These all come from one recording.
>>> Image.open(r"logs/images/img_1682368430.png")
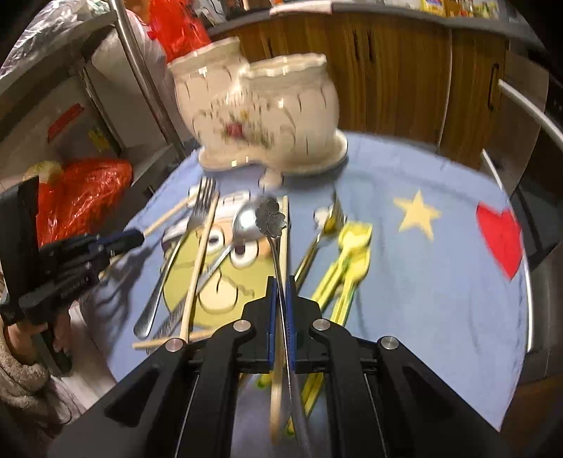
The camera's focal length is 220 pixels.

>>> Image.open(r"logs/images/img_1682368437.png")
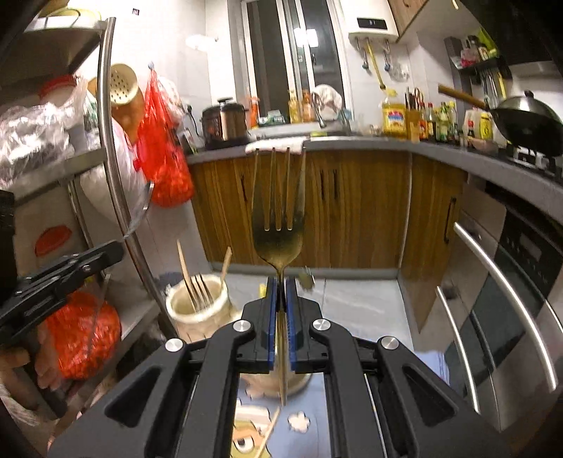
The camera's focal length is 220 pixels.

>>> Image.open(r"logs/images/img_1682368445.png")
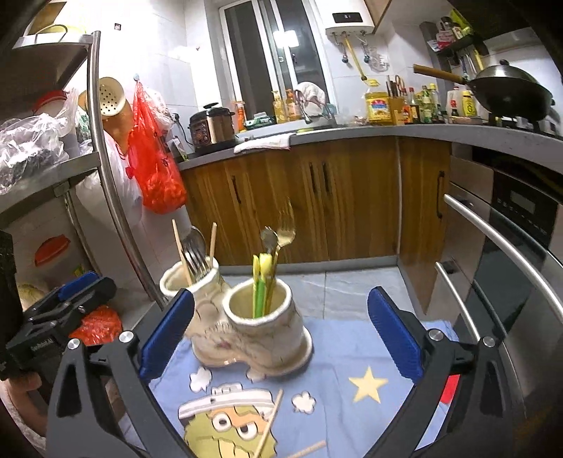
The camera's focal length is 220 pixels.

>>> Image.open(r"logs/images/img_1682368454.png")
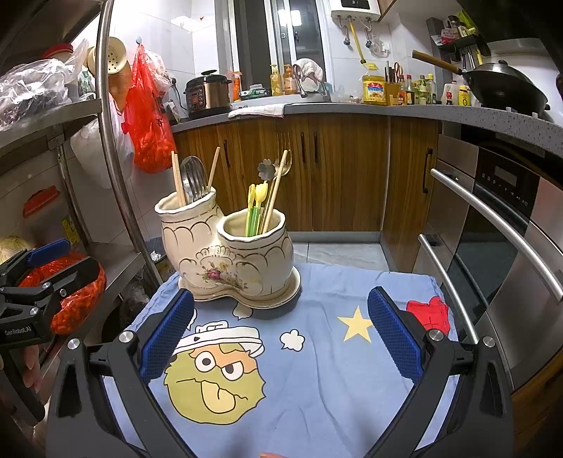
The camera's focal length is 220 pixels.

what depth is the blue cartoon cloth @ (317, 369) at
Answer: about 200 mm
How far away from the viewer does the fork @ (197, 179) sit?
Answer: about 268 mm
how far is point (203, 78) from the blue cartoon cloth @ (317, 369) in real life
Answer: about 1384 mm
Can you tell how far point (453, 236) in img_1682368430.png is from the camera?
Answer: about 144 mm
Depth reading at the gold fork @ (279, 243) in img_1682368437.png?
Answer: about 129 mm
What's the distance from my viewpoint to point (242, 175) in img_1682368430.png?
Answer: about 248 mm
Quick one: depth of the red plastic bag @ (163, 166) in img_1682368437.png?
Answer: about 846 mm
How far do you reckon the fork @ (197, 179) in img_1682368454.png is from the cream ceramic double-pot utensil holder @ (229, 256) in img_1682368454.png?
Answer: about 113 mm
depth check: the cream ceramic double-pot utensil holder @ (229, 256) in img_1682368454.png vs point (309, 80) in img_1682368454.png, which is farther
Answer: point (309, 80) in img_1682368454.png
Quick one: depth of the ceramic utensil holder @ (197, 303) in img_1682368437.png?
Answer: about 261 mm
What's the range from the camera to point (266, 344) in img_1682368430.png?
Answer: about 72 mm
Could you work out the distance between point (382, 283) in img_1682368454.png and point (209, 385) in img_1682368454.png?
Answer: about 275 mm
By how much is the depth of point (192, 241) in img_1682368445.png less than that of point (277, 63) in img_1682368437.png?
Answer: 1077 mm
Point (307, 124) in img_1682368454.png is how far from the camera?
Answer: about 949 mm
